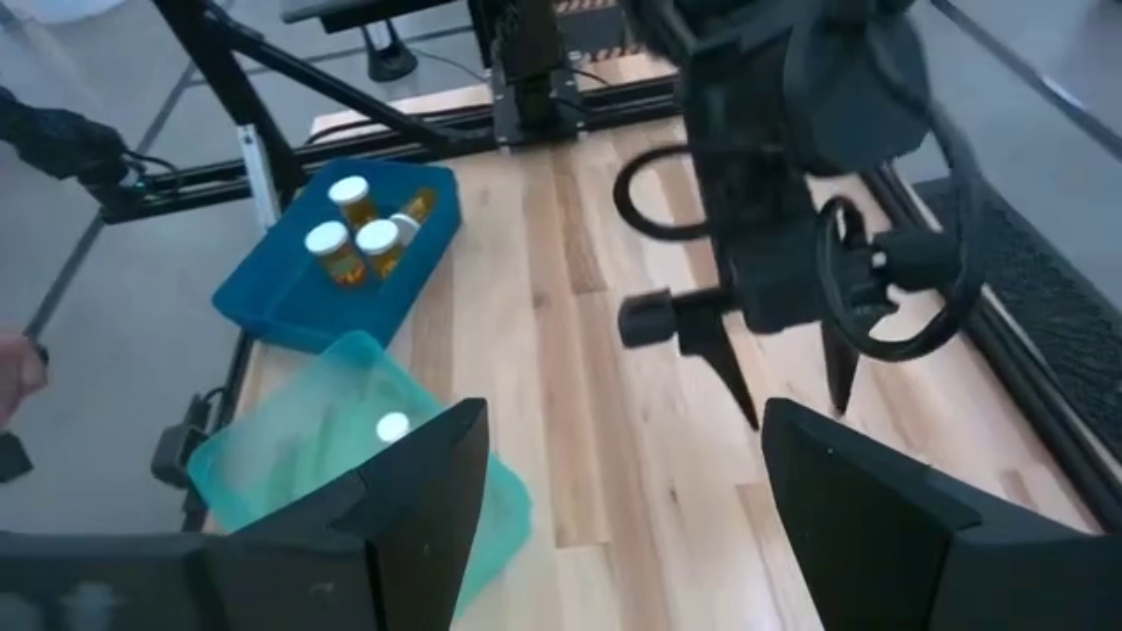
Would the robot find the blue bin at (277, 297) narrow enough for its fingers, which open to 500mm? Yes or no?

yes

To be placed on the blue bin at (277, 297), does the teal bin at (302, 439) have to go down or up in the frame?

up

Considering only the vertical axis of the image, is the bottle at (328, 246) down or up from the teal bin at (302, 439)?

up

